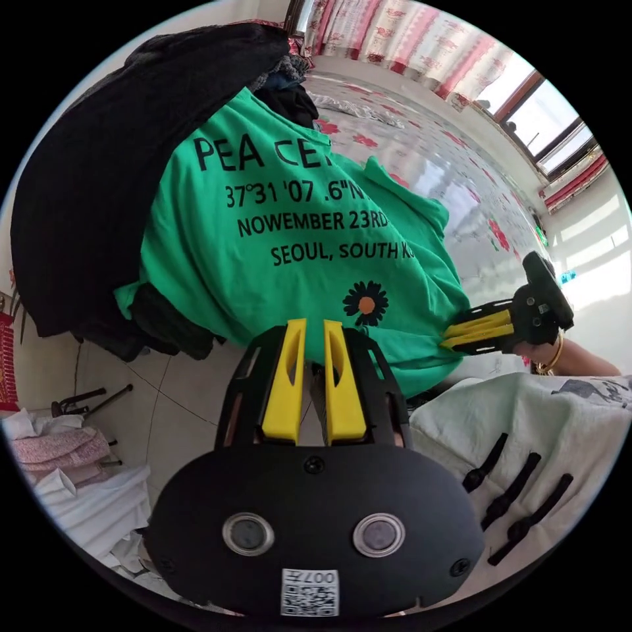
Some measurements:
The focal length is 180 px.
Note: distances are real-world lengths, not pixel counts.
From the spot at pixel [292, 415], how far is the spot at pixel [459, 214]? -> 0.637 meters
what depth is the spot at pixel [204, 449] at -> 0.846 meters
For this image, is the spot at pixel [459, 214] less than 0.2 meters away from the camera? -> No
checking depth order, the spot at pixel [187, 426] or the spot at pixel [198, 349] nearer the camera? -> The spot at pixel [198, 349]
From this vantage point, how far off is the spot at pixel [292, 415]? -> 0.066 meters
Answer this for the image: the spot at pixel [382, 424] closer to the camera than the spot at pixel [267, 341]? -> Yes
